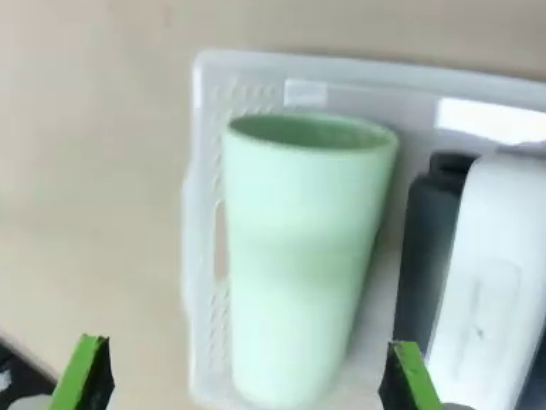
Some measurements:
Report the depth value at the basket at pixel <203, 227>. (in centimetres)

approx. 27.8 cm

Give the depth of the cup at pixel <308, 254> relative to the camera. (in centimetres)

approx. 24.5 cm

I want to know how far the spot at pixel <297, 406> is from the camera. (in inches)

approx. 11.6 in

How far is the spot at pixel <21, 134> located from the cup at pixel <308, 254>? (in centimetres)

approx. 36.0 cm

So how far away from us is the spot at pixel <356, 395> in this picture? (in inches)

approx. 12.2 in

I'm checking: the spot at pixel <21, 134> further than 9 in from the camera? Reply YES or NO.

YES

